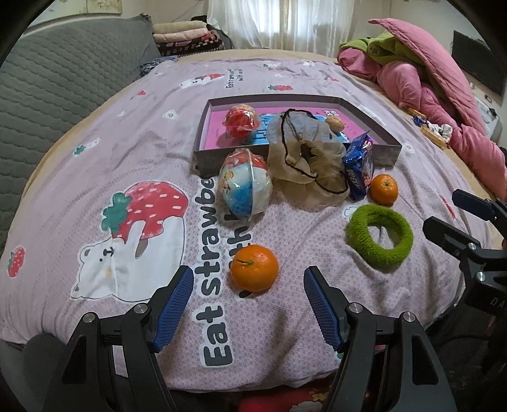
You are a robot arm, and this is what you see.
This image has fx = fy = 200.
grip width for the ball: 5.0 centimetres
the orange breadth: 3.7 centimetres
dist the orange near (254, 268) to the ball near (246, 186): 7.0 centimetres
